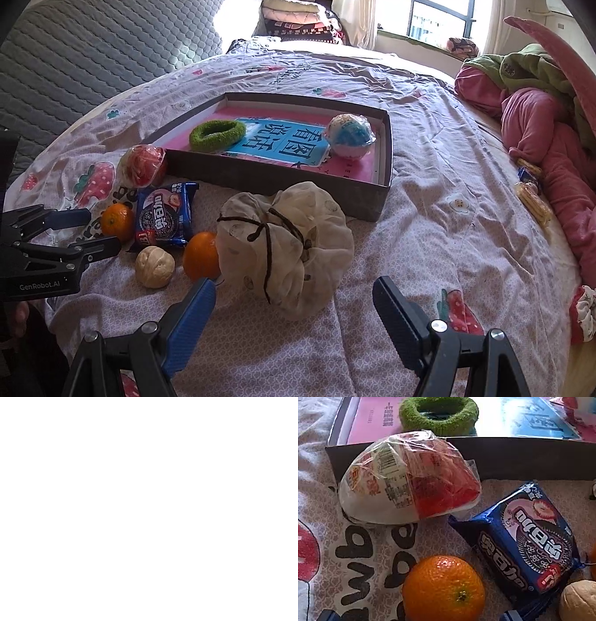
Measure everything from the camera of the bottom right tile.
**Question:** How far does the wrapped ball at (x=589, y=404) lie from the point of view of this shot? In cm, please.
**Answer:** Around 21.2 cm.

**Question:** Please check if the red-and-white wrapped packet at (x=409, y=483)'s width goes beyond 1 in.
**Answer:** yes

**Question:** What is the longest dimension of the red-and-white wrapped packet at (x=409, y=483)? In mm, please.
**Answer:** Around 72 mm, longest side.

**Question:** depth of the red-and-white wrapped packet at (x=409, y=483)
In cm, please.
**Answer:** Approximately 12.9 cm.

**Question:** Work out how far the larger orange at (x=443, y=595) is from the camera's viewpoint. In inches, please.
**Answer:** 4.6 in.

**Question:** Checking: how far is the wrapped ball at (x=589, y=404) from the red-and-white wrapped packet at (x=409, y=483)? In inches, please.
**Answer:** Around 8.9 in, point to point.

